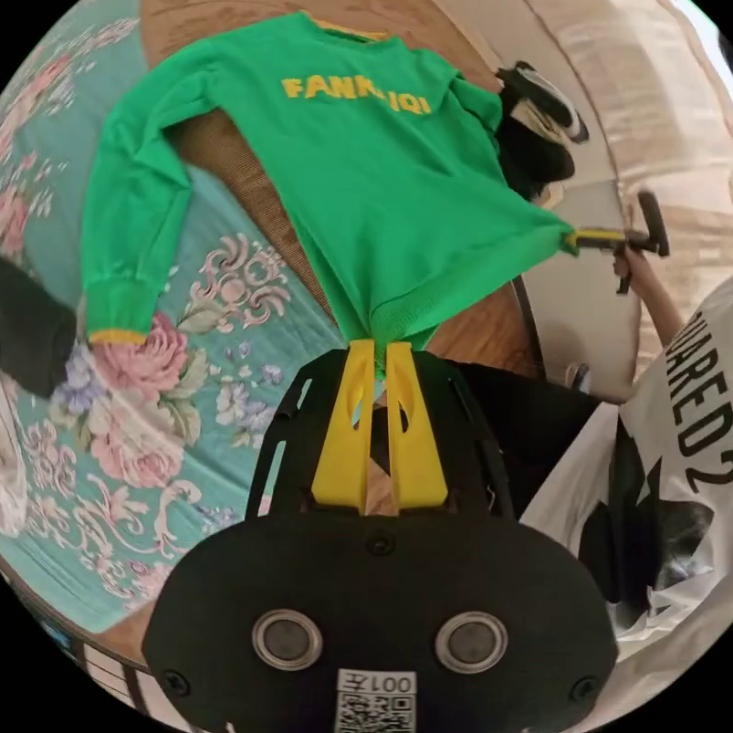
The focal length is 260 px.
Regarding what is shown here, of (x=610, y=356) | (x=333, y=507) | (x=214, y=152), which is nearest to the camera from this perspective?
(x=333, y=507)

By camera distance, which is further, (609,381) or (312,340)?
(609,381)

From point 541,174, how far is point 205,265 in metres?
0.747

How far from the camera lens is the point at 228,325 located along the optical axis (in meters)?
0.311

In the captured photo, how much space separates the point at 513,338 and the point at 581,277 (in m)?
0.613

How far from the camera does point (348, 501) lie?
65 mm

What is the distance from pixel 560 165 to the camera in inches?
14.71

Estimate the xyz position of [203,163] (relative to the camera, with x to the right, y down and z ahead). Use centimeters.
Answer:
(-23.3, -26.8, 24.2)

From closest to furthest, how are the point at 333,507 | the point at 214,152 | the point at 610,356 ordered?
1. the point at 333,507
2. the point at 214,152
3. the point at 610,356

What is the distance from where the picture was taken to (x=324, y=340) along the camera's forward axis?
0.363 metres

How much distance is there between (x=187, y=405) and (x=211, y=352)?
0.081m

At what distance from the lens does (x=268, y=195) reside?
0.953ft

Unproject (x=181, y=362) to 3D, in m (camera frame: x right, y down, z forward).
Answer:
(-0.245, 0.000, 0.291)

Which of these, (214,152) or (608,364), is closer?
(214,152)

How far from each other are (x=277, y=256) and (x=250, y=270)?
0.135ft

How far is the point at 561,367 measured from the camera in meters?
1.584

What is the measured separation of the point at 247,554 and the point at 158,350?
34.0cm

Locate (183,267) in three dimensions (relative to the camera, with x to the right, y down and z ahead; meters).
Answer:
(-0.241, -0.122, 0.269)

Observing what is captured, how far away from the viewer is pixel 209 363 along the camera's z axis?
12.14 inches

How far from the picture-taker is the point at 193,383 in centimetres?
30.2

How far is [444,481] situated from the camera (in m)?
0.067

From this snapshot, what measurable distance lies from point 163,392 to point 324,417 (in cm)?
32.7

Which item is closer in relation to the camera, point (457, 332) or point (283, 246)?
point (283, 246)
